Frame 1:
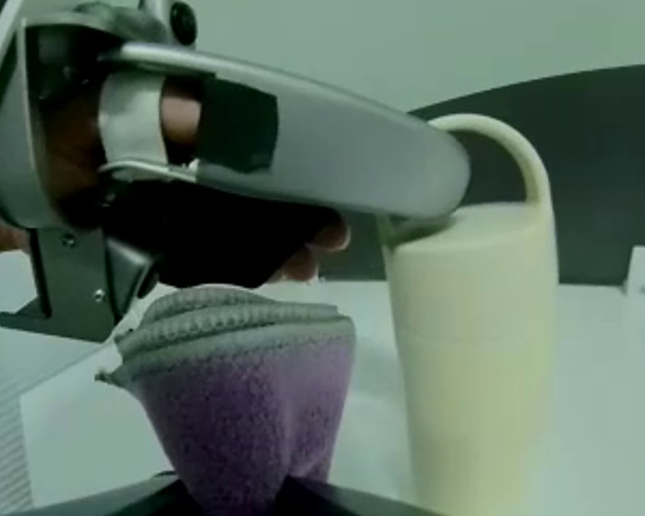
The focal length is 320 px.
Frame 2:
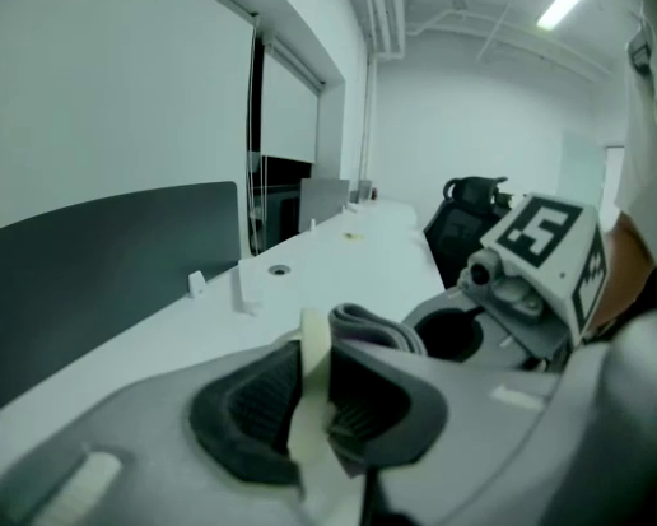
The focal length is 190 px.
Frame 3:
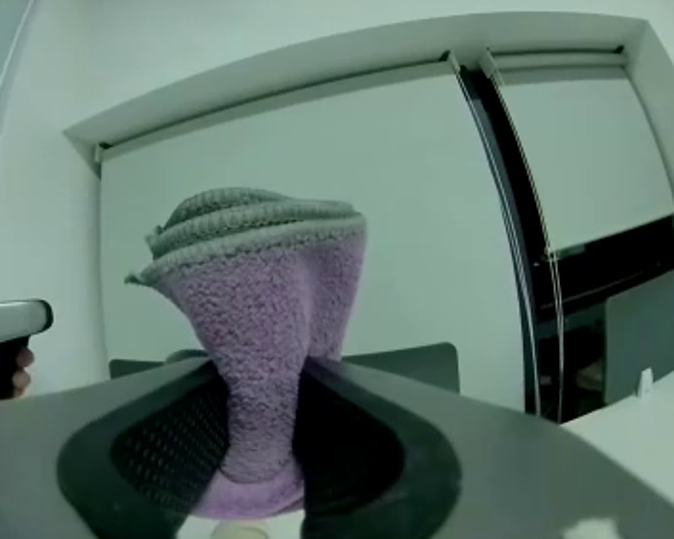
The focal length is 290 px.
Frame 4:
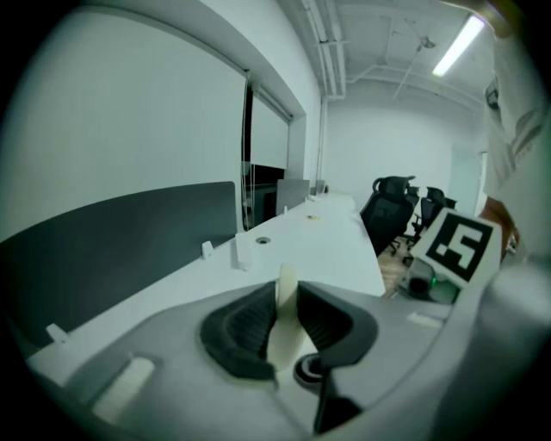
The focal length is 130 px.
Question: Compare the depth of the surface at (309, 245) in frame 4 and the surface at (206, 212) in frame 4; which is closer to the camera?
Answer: surface at (206, 212) in frame 4

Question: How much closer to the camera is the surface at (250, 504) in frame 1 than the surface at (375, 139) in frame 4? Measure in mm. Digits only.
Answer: 1871

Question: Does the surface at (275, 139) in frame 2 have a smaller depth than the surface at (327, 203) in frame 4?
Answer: yes

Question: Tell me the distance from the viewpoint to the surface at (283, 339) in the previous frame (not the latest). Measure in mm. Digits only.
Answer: 95

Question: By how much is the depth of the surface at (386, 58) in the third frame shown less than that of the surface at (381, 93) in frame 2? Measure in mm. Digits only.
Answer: 1287

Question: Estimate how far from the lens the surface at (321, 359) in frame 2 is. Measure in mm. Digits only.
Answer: 96

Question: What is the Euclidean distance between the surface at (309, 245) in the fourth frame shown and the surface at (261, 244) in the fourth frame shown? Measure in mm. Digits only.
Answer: 209

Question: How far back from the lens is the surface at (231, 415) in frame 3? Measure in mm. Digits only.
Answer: 98

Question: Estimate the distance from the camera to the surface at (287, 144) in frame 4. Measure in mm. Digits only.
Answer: 1399

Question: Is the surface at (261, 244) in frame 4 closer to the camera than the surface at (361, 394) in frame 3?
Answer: no

